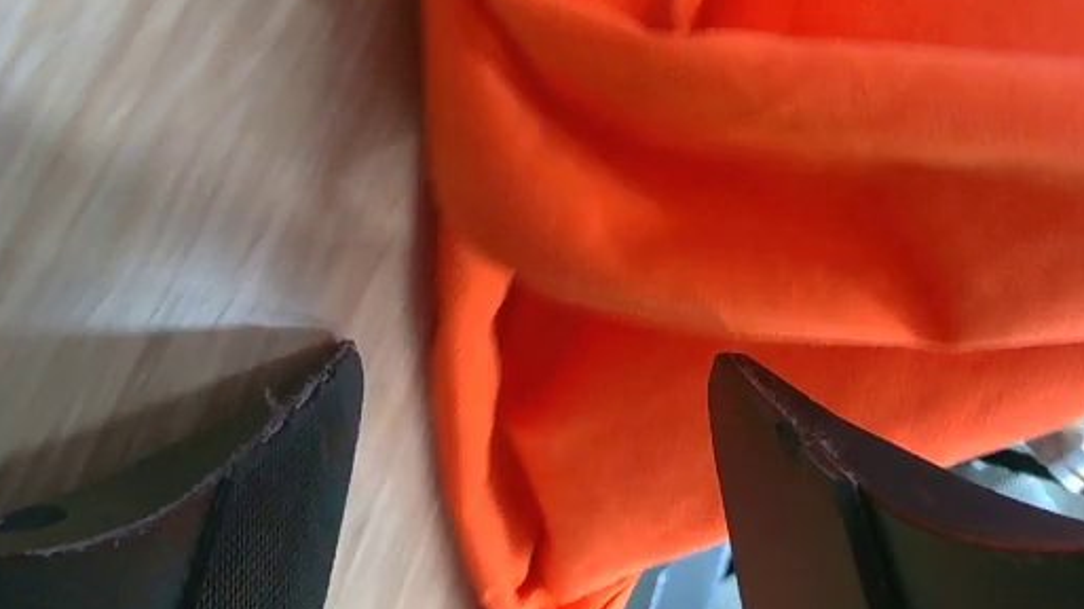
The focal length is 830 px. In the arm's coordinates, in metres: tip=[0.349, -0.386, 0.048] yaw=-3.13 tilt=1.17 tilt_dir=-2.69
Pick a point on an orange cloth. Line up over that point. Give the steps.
Orange cloth: at (905, 157)
Spot straight below the gripper: (397, 316)
Error right in the picture ≈ 0.021 m
Error up in the picture ≈ 0.039 m
Picture right, in the arm's axes = (cos(yaw), sin(yaw)) = (cos(-3.13), sin(-3.13)) = (-1.000, -0.012)
Picture up, in the arm's axes = (-sin(yaw), cos(yaw)) = (0.012, -1.000)
Move = error right · picture right + error up · picture up = 0.021 · (-1.000, -0.012) + 0.039 · (0.012, -1.000) = (-0.021, -0.039) m
Target = tip + move = (0.349, -0.386) + (-0.021, -0.039) = (0.328, -0.425) m
Distance to move = √((-0.021)² + (-0.039)²) = 0.044 m
Lined up already (within 0.02 m)? 0.044 ≥ 0.02, so no
